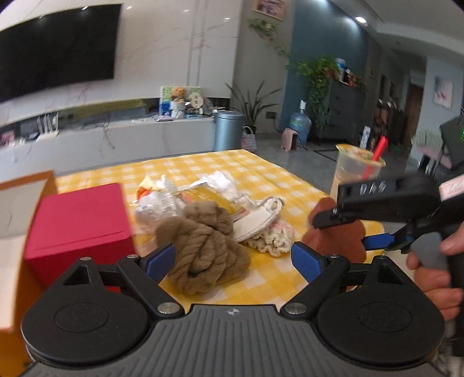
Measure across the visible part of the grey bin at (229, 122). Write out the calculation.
Physical size ~ 21.7 cm
Edge pixels: (215, 130), (242, 131)
Size in pixels = sqrt((242 - 215)**2 + (131 - 130)**2) = 27 px
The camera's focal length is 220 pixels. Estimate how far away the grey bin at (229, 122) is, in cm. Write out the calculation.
Depth = focal length * physical size / size in pixels = 220 * 21.7 / 27 = 176.8 cm
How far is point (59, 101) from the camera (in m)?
1.159
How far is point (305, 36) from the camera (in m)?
1.999
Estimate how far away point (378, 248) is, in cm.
19.7
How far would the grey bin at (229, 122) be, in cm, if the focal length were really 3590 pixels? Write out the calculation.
Depth = focal length * physical size / size in pixels = 3590 * 21.7 / 27 = 2885.3 cm
